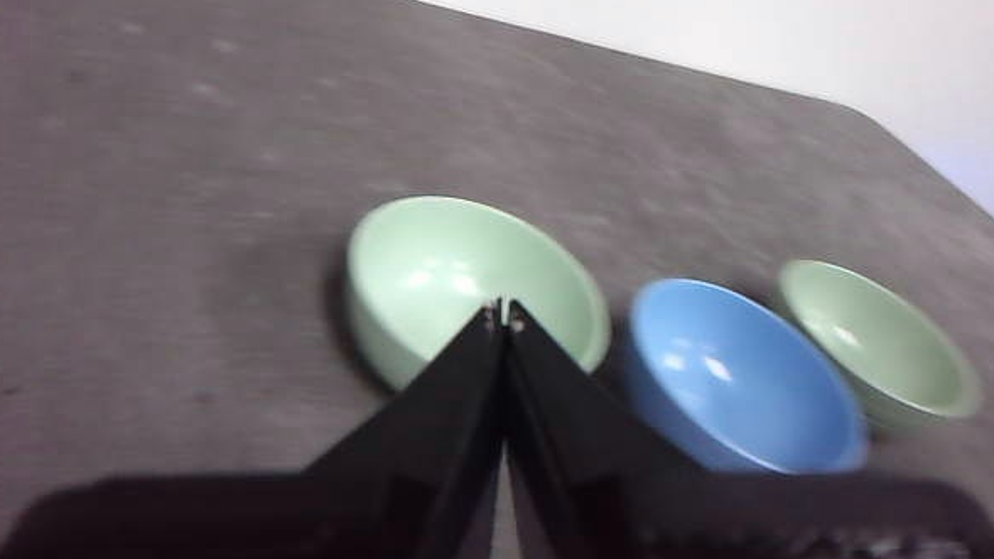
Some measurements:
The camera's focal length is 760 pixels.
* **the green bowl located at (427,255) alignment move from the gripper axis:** Left: 4.3 cm; down: 12.5 cm.
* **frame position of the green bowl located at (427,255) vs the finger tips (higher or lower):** Higher.
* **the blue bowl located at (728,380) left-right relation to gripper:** Right.
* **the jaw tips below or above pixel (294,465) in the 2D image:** Above.
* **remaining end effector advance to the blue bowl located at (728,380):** 29.3 cm.
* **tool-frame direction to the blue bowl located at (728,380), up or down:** Down.
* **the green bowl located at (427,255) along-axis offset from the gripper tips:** 28.3 cm.
